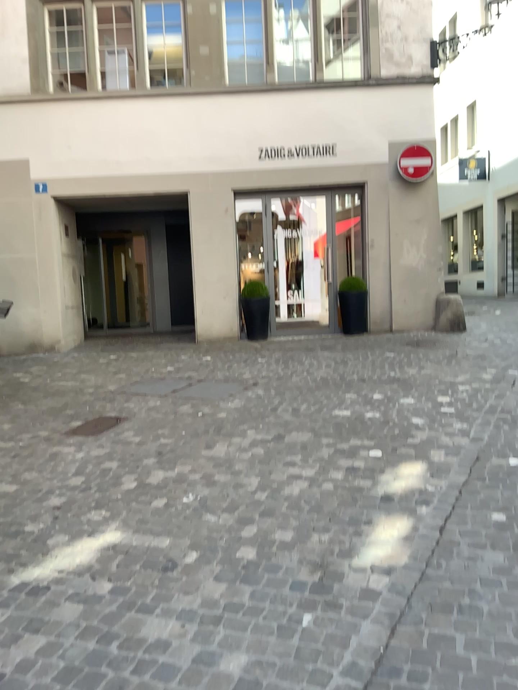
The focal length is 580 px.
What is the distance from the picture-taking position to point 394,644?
200 centimetres

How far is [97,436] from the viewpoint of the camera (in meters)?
4.51

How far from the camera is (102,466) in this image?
387 centimetres

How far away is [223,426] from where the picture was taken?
4.62 meters

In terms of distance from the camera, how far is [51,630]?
2.20 m

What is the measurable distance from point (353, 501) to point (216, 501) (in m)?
0.76

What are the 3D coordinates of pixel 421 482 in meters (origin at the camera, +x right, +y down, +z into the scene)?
(0.93, 0.80, 3.32)

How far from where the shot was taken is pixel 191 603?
7.58ft

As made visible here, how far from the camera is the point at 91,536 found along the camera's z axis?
2918 millimetres

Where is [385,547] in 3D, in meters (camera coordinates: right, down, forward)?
(0.58, 0.94, 2.64)

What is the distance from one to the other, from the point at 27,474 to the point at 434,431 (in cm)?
283

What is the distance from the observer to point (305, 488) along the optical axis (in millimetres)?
3342

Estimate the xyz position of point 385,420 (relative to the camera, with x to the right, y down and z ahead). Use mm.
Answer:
(982, 606, 4500)

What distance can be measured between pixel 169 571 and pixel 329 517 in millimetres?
866

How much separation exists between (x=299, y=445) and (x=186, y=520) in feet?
4.13

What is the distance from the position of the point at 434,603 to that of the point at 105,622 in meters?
1.27

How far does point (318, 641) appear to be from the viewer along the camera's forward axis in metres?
2.04
